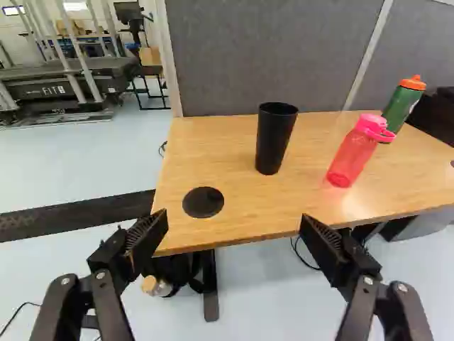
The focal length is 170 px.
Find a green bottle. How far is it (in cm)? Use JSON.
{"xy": [406, 97], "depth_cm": 51.5}
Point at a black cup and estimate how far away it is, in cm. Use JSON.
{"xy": [277, 116], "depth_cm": 34.5}
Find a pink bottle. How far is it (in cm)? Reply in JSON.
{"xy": [358, 145], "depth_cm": 35.7}
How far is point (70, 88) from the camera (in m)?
1.977
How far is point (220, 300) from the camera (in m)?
0.830
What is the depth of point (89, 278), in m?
0.102
